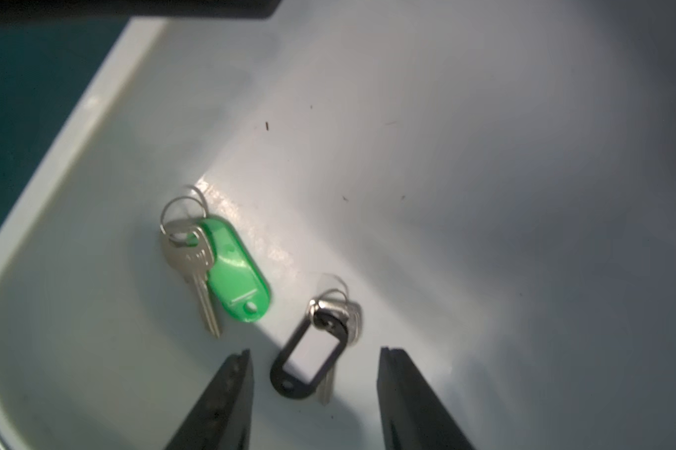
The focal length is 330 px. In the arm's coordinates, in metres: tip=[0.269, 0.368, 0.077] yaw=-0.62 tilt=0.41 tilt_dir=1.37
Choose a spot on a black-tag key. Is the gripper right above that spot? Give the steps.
Black-tag key: at (318, 344)
Where the gripper would land: (340, 304)
Gap right in the image ≈ -0.010 m
Gap up in the image ≈ -0.019 m
Image right, in the arm's axes = (cos(yaw), sin(yaw)) = (cos(-0.62), sin(-0.62)) = (0.814, -0.581)
Image up, in the arm's axes = (-sin(yaw), cos(yaw)) = (0.581, 0.814)
Move = gap right · image right + gap up · image up = -0.010 · (0.814, -0.581) + (-0.019) · (0.581, 0.814) = (-0.019, -0.010) m
Goal = tip + move = (0.269, 0.368) + (-0.019, -0.010) = (0.250, 0.358) m
Length of the move = √((-0.019)² + (-0.010)²) = 0.021 m
Lined up (within 0.02 m)? 0.021 ≥ 0.02, so no
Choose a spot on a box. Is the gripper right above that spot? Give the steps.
Box: at (60, 153)
Where the gripper would land: (340, 304)
Gap right in the image ≈ -0.054 m
Gap up in the image ≈ 0.061 m
Image right, in the arm's axes = (cos(yaw), sin(yaw)) = (cos(-0.62), sin(-0.62)) = (0.814, -0.581)
Image up, in the arm's axes = (-sin(yaw), cos(yaw)) = (0.581, 0.814)
Move = gap right · image right + gap up · image up = -0.054 · (0.814, -0.581) + 0.061 · (0.581, 0.814) = (-0.009, 0.081) m
Goal = tip + move = (0.269, 0.368) + (-0.009, 0.081) = (0.260, 0.449) m
Length of the move = √((-0.009)² + 0.081²) = 0.081 m
Lined up (within 0.02 m)? 0.081 ≥ 0.02, so no
